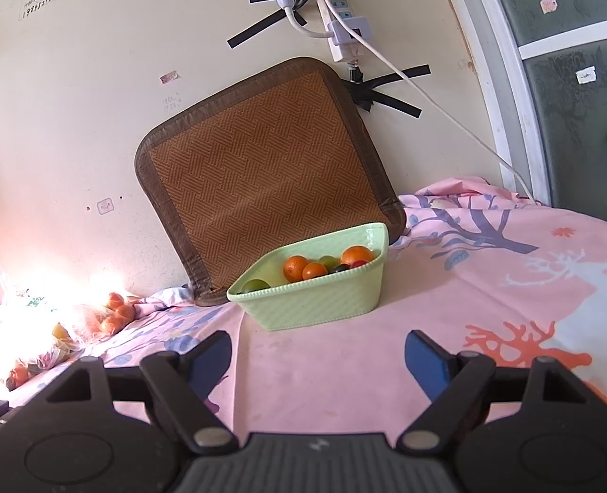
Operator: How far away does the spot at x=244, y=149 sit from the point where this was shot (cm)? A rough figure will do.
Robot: ~56 centimeters.
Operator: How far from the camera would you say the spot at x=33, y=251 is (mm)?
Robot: ~576 millimeters.
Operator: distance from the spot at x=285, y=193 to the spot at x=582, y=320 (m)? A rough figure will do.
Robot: ~0.47 meters.
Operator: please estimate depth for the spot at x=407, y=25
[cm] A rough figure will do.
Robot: ~54 centimeters.
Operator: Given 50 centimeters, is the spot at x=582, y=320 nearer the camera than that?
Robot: Yes.
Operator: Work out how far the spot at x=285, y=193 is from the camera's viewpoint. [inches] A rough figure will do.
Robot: ~23 inches.
